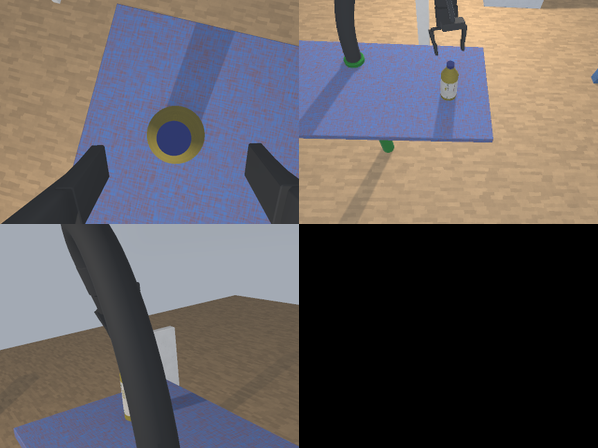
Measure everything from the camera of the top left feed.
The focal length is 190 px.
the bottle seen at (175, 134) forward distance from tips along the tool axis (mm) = 47
